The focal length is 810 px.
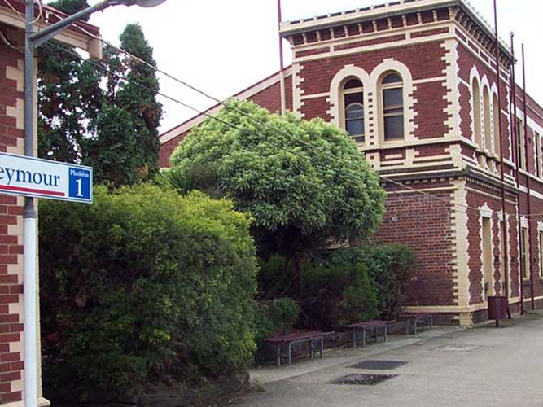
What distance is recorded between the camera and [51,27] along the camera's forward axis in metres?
6.03

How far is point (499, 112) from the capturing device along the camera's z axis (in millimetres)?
26404

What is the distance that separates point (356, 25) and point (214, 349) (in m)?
15.4

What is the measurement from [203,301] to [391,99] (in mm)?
14873

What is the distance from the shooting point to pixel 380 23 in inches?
905

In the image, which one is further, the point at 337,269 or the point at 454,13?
the point at 454,13

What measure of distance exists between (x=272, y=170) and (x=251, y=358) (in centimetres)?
562

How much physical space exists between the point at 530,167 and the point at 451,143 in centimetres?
1064

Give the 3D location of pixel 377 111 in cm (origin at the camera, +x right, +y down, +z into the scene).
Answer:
(303, -262, 2303)

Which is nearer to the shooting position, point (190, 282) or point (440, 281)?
point (190, 282)

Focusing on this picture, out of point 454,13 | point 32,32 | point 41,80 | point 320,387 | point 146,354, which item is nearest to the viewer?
point 32,32

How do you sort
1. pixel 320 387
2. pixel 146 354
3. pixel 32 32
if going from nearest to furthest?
pixel 32 32
pixel 146 354
pixel 320 387

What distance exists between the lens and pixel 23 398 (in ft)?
22.9

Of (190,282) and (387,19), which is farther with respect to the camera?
(387,19)

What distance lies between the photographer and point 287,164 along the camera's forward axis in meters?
16.1

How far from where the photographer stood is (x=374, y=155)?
22978 millimetres

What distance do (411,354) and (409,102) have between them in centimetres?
929

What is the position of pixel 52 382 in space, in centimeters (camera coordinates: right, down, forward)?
(-249, 204, 938)

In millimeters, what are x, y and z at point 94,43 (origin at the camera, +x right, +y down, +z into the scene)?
(-1633, -1483, 7615)

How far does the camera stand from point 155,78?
17.9 meters

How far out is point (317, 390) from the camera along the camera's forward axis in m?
11.1

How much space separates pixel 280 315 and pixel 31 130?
29.6 ft

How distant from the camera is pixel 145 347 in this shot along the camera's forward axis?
9246 millimetres
